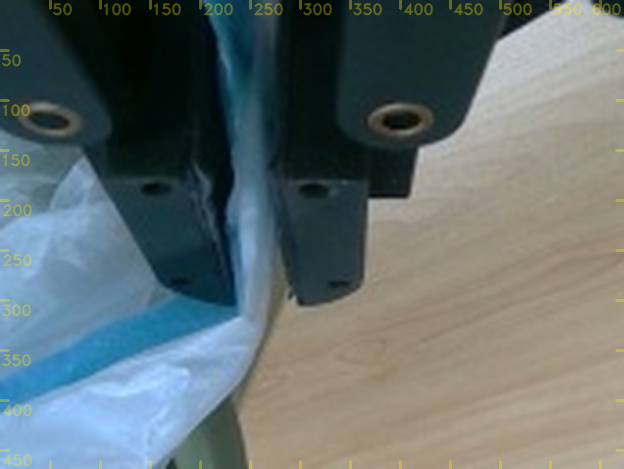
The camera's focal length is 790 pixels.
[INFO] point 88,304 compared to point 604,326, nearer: point 88,304
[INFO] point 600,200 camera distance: 29.7 cm
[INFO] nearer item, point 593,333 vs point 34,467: point 34,467
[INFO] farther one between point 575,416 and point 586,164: point 575,416
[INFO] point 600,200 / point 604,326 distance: 6.5 cm
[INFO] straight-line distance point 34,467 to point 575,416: 30.4 cm
